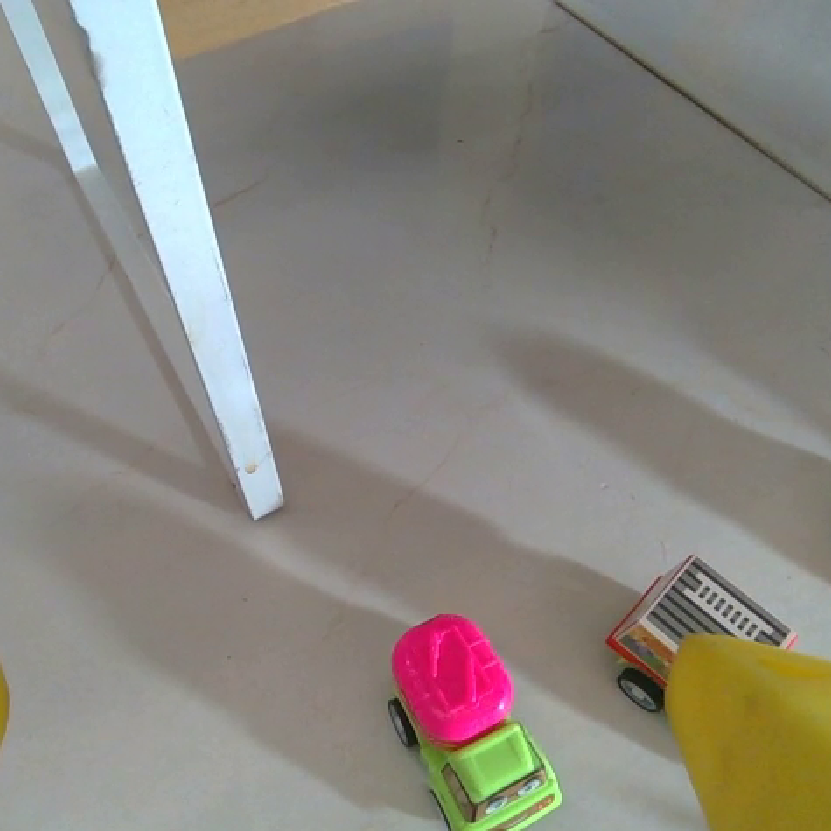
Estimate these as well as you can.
Relative to where the hand is now, is the magenta-topped car at (471, 723) left or right? Answer: right
What is the forward (approach-axis) distance from the jaw tips to the magenta-topped car at (471, 723) (cm)? Just the number. Answer: 4.5
Operator here: in the gripper camera, should I jog up or down to aim at the magenta-topped car at (471, 723)? Answer: down
